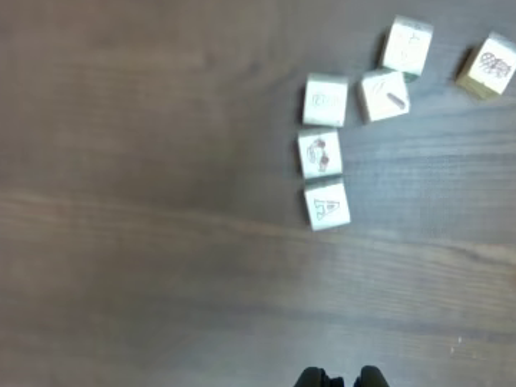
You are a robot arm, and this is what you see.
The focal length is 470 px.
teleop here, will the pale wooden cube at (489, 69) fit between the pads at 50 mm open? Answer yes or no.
yes
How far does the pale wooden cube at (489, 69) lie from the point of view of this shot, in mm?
about 338 mm
